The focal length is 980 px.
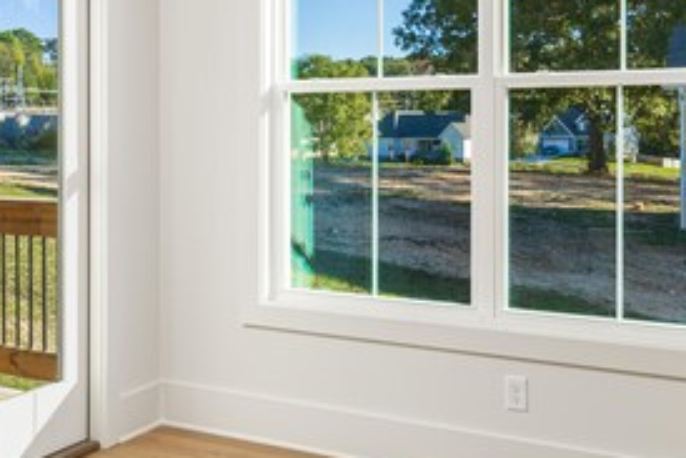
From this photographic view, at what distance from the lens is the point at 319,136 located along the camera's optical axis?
165 inches

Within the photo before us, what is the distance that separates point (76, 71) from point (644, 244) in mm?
2259

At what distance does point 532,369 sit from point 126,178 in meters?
1.79

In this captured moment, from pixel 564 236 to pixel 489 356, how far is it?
528 mm

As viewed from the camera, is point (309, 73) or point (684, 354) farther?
point (309, 73)

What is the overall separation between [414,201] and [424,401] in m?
0.78

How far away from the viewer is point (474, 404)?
388 cm

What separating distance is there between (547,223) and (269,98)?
1.24 metres

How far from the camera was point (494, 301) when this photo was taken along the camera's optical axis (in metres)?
3.91

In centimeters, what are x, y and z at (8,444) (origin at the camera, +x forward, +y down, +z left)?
(363, 81, 125)

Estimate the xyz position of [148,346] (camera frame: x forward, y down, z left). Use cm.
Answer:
(436, 52, 87)

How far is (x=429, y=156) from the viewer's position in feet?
13.1

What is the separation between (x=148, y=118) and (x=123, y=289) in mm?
755

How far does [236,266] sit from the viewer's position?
4.25 metres

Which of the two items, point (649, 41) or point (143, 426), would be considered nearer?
point (649, 41)

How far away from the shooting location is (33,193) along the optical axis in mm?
3727

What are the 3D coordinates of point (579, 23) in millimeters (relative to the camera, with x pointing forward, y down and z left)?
(3698, -757, -854)

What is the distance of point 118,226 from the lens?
162 inches

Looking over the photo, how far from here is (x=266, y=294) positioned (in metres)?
4.24

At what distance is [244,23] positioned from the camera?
13.5ft
